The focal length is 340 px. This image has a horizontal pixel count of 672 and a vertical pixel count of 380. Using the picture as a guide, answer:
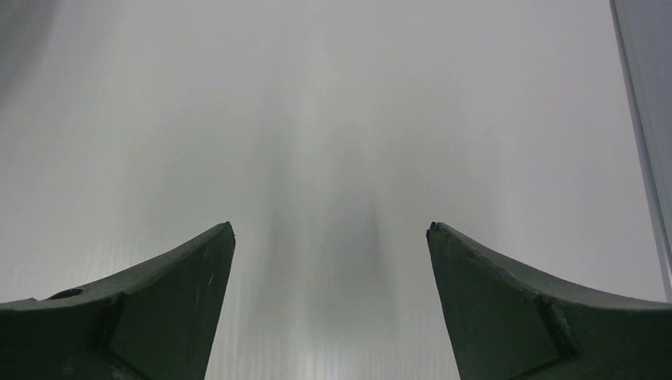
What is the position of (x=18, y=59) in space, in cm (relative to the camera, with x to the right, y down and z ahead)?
(-18.8, -7.9, 20.3)

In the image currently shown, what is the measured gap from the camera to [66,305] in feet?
0.20

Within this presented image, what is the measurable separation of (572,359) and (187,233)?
188 millimetres

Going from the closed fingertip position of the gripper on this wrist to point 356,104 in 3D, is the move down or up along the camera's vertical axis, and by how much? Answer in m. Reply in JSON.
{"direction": "up", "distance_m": 0.077}

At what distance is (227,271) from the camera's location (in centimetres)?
14.2

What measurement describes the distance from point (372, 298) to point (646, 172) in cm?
25.3

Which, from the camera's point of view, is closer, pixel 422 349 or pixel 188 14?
pixel 422 349

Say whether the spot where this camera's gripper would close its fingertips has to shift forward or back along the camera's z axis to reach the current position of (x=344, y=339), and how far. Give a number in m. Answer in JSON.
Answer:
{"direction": "forward", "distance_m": 0.052}

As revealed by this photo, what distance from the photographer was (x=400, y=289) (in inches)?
8.44

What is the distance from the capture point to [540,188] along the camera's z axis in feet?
0.82

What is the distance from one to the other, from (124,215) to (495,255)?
7.55 inches

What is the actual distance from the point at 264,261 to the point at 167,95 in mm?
121

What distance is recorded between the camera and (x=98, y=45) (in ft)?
0.70

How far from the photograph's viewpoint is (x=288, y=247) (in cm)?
20.7

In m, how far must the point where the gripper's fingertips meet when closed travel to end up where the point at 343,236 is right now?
0.07

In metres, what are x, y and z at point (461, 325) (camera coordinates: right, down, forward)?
(0.042, 0.044, 0.112)

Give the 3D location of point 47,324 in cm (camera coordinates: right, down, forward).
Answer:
(-4.5, 2.1, 5.3)

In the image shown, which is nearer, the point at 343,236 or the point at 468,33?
the point at 343,236

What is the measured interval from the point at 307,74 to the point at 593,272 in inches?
9.74

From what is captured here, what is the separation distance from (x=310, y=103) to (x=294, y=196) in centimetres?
6.6

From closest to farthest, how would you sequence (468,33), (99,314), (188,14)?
(99,314) → (188,14) → (468,33)

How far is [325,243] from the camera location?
0.696 feet

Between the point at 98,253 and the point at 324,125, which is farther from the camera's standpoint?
the point at 324,125

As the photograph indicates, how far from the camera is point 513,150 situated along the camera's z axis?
0.833 ft

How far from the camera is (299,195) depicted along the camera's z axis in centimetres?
21.6

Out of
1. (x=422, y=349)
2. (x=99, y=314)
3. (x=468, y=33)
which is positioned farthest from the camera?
(x=468, y=33)

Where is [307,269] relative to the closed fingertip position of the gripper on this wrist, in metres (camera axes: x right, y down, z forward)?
(-0.015, 0.030, 0.057)
